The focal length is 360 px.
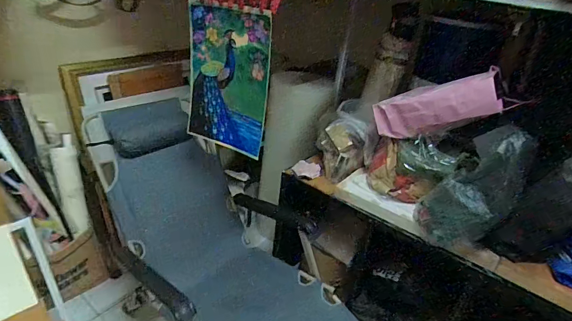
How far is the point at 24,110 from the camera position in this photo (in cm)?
151.5

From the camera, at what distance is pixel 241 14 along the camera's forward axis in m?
1.154

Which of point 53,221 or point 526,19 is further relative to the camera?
point 53,221

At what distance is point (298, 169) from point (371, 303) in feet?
2.287

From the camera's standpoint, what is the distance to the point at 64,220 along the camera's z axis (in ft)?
4.908

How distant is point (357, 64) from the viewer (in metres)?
1.776

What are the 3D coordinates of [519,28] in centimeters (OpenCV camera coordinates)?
(79.4, -45.1, 121.2)

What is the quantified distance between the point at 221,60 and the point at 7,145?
3.041 feet

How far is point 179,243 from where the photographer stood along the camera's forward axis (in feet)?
4.777

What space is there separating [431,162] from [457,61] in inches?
17.82

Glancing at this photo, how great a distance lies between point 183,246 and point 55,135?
844 millimetres

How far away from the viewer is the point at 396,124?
52.31 inches

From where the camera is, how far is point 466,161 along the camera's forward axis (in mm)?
1191

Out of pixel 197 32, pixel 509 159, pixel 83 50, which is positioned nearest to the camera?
pixel 509 159

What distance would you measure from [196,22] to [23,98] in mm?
881

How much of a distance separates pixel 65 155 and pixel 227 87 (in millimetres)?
811

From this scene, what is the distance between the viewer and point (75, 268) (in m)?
1.551

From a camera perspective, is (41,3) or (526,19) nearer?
(526,19)

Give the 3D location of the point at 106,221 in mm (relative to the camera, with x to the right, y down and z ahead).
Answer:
(-881, 299, 1747)

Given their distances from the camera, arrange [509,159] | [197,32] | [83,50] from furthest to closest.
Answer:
1. [83,50]
2. [197,32]
3. [509,159]

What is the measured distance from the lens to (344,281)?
5.469ft

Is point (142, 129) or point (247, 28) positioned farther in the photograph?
point (142, 129)

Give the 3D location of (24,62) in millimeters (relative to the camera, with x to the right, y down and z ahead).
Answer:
(-1113, -418, 1515)
